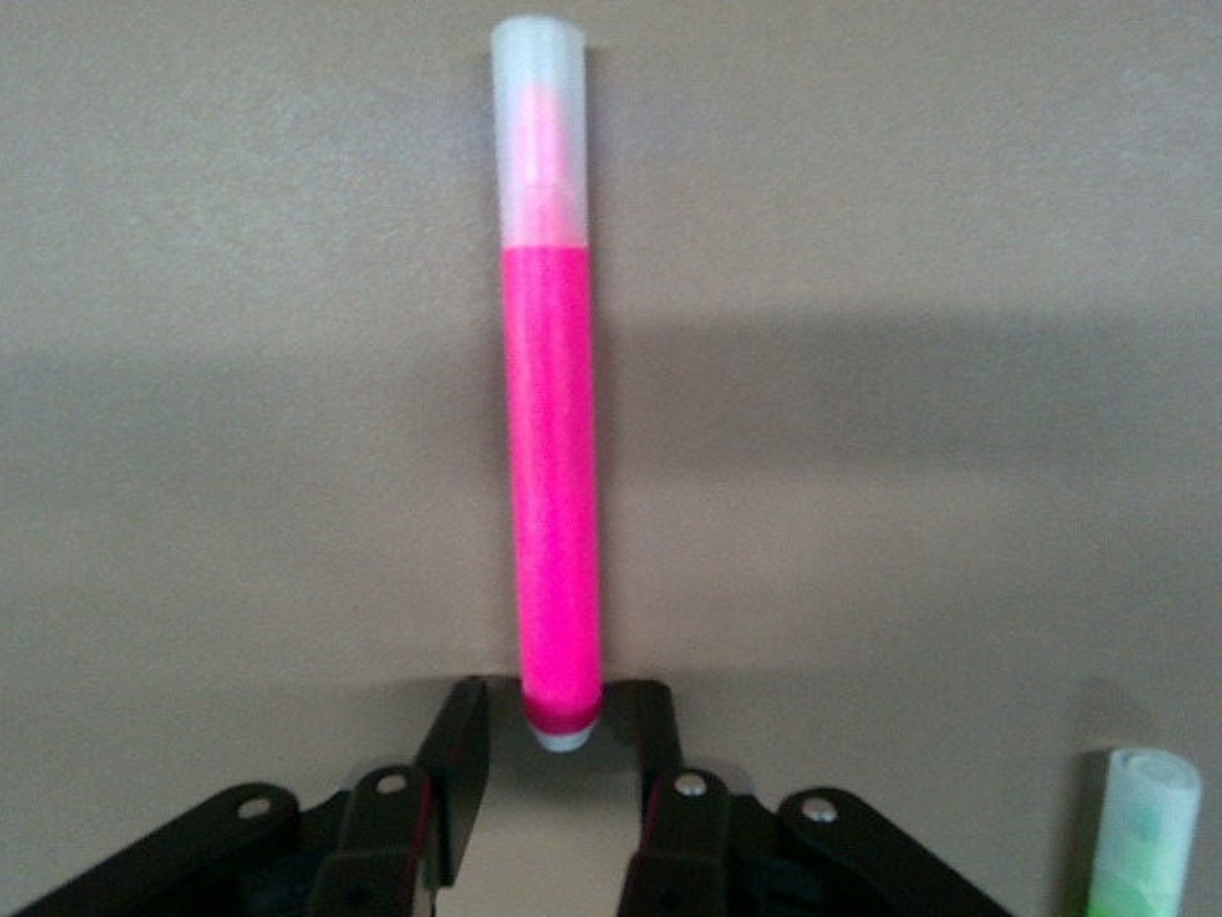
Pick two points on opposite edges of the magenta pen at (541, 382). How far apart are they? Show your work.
Real size ≈ 1.5 cm
Edges: (508, 384), (592, 381)
Size in the image = √((592 − 508)² + (384 − 381)²) = 84 px
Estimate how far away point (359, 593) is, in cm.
15.2
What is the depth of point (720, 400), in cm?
14.2
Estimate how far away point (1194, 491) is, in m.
0.144
